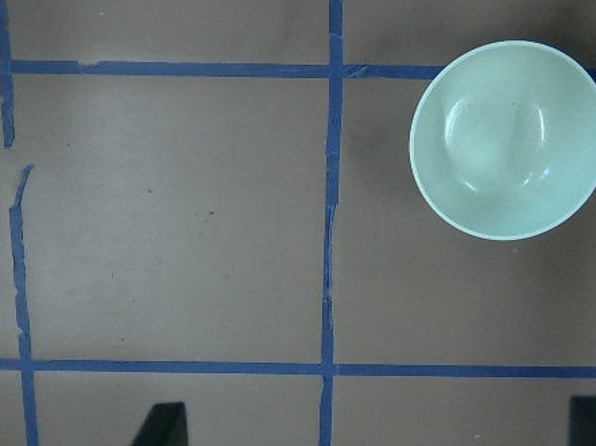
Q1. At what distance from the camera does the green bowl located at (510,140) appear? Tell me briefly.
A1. Roughly 0.463 metres from the viewpoint.

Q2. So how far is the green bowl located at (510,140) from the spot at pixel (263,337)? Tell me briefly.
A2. Estimated: 0.248 metres.

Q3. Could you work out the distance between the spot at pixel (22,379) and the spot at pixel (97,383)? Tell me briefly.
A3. Just about 0.062 metres.

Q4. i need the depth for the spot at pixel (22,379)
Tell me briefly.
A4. Depth: 0.533 metres.

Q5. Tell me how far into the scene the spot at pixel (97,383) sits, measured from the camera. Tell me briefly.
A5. Approximately 0.531 metres.

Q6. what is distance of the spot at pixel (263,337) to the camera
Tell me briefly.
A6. Its depth is about 0.514 metres.

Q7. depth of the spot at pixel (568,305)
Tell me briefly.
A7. Roughly 0.496 metres.

